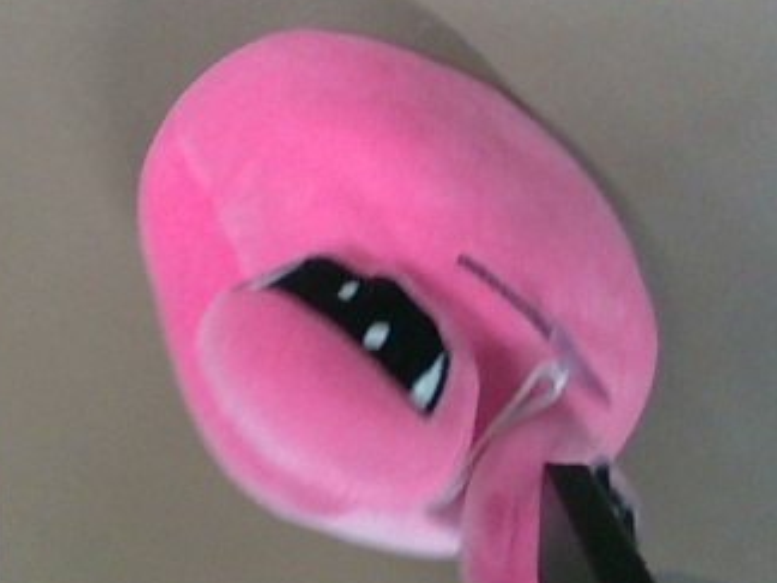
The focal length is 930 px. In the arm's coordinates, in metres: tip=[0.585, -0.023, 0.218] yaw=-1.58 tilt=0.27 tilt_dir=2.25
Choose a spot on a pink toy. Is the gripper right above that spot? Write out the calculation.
Pink toy: pixel (406, 313)
Going straight down, the gripper lands at: (289, 472)
Error right in the image ≈ 0.018 m
Error up in the image ≈ 0.021 m
Image right, in the arm's axes = (cos(yaw), sin(yaw)) = (cos(-1.58), sin(-1.58)) = (-0.009, -1.000)
Image up, in the arm's axes = (-sin(yaw), cos(yaw)) = (1.000, -0.009)
Move = error right × image right + error up × image up = 0.018 × (-0.009, -1.000) + 0.021 × (1.000, -0.009) = (0.021, -0.018) m
Target = tip + move = (0.585, -0.023) + (0.021, -0.018) = (0.606, -0.041) m
Length of the move = √(0.021² + (-0.018)²) = 0.028 m
Lined up (within 0.02 m)? 0.028 ≥ 0.02, so no
